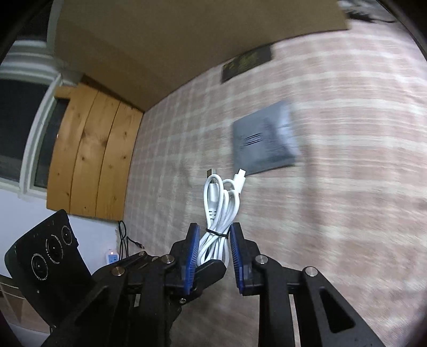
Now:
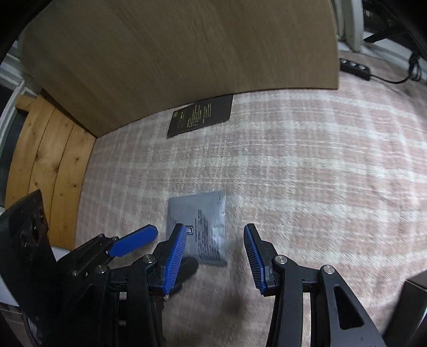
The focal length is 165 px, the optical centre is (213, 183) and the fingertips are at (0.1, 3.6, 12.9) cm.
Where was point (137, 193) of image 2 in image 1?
[197, 133]
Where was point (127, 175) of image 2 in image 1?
[185, 123]
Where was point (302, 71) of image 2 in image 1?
[320, 18]
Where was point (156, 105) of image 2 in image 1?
[206, 64]
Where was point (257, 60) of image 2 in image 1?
[284, 13]
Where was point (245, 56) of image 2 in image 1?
[274, 11]
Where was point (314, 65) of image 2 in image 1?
[327, 12]
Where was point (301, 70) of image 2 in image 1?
[319, 17]
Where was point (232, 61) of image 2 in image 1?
[265, 17]
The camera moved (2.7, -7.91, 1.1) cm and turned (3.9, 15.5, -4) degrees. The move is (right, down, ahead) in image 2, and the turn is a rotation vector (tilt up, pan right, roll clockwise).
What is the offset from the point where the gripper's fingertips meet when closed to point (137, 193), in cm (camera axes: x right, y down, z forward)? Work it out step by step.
In image 1: (197, 133)
Lens distortion: too large to triangulate
Depth by eye ≈ 22.0 cm
Right of the camera ≈ -11.1 cm
Down from the camera ≈ 1.5 cm
From the fingertips = (right, down, depth) − fingertips = (-11.1, 1.5, 22.0) − (0.1, 3.6, 12.9) = (-11.2, -2.1, 9.1) cm
If I closed now, would that point be between the fingertips? no
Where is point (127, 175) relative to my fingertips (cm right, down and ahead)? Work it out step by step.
In image 1: (185, 123)
Lens distortion: too large to triangulate
Depth by eye ≈ 24.4 cm
Right of the camera ≈ -14.1 cm
Down from the camera ≈ -1.3 cm
From the fingertips = (right, down, depth) − fingertips = (-14.1, -1.3, 24.4) − (0.1, 3.6, 12.9) = (-14.2, -4.9, 11.5) cm
If I closed now, would that point be between the fingertips? no
